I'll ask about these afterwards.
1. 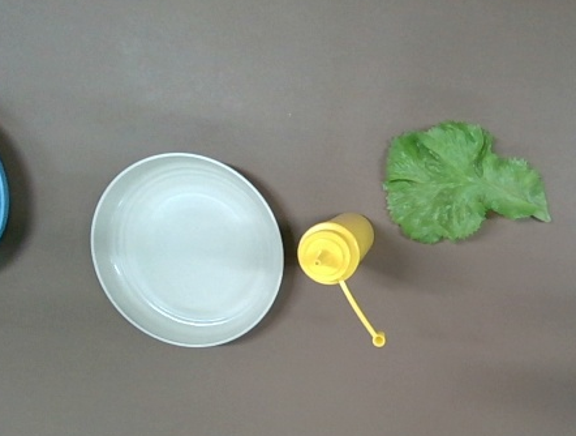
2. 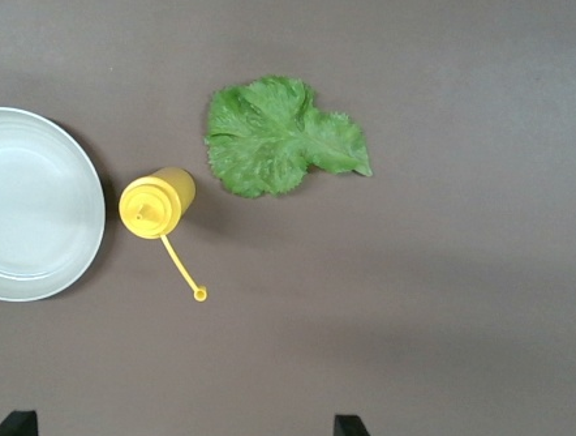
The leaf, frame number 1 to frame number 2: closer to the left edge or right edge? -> Left edge
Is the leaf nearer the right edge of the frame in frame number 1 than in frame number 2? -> Yes
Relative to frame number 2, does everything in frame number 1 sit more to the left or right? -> Right
